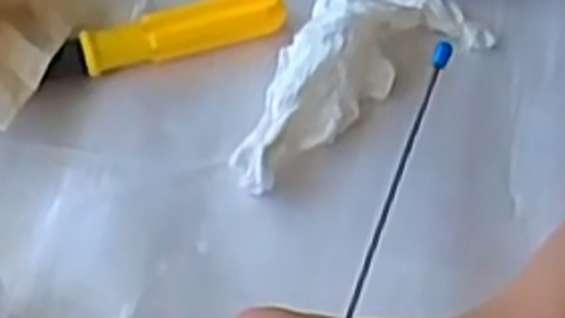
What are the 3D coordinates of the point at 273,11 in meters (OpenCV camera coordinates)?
(-0.004, -0.059, 0.485)

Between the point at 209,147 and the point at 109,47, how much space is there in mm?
56

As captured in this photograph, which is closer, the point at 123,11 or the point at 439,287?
the point at 439,287

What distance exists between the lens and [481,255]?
44.5 centimetres

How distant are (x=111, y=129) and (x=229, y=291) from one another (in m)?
0.08

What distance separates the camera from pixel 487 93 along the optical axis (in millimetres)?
488

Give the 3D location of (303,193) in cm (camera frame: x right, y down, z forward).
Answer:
(0.8, 1.3, 45.2)

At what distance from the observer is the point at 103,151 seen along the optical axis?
460mm

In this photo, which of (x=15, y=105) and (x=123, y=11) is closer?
(x=15, y=105)

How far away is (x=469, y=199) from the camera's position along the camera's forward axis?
45.8 cm

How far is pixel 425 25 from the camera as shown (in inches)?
19.38

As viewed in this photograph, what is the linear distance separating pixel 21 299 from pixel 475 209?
16.8 cm

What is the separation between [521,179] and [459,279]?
51mm

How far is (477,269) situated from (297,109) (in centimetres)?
8.8

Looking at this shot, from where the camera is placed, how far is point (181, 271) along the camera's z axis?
438 millimetres

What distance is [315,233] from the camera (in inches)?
17.49

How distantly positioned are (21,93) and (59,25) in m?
0.04

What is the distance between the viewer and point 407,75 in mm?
477

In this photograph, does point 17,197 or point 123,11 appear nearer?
point 17,197

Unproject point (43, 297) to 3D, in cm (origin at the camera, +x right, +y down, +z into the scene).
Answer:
(-8.3, 4.8, 42.7)

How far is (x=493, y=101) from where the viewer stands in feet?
1.59
